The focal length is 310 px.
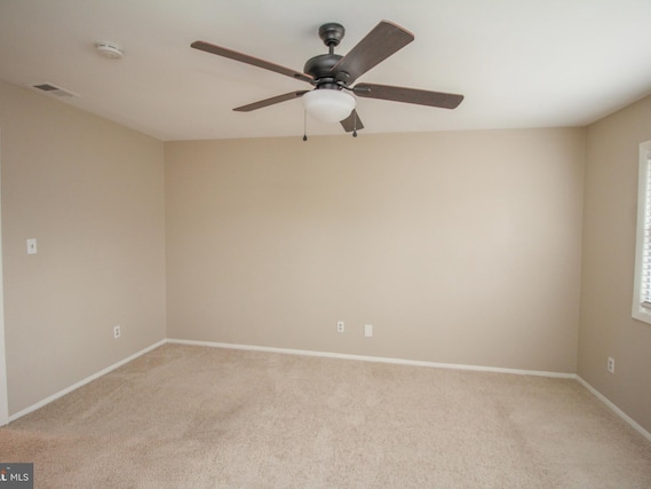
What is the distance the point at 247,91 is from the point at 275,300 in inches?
86.8

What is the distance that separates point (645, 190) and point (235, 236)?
3.63m

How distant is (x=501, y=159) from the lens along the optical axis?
3.11 metres

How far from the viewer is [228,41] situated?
166cm

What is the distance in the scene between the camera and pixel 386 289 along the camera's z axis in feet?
11.0

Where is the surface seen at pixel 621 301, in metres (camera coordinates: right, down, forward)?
(2.33, 0.45, 2.49)

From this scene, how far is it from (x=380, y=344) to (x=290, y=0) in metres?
3.05

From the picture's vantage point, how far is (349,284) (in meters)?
3.43

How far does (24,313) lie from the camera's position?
2296 mm

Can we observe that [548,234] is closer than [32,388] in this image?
No

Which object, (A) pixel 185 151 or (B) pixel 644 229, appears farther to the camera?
(A) pixel 185 151

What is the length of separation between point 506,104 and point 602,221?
4.38ft

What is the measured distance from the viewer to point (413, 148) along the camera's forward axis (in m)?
3.24

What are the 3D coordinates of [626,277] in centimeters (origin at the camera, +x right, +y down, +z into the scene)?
(232, 26, 245)

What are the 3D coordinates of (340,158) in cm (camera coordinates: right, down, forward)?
(16, -93, 338)

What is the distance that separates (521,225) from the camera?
3107 mm

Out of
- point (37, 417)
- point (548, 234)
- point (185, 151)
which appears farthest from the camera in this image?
point (185, 151)

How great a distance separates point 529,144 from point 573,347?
79.4 inches

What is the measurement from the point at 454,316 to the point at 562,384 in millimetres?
1085

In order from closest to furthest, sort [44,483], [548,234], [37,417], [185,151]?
[44,483]
[37,417]
[548,234]
[185,151]

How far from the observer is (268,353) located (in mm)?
3554

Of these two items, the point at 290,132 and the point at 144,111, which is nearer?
the point at 144,111

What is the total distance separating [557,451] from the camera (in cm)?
205
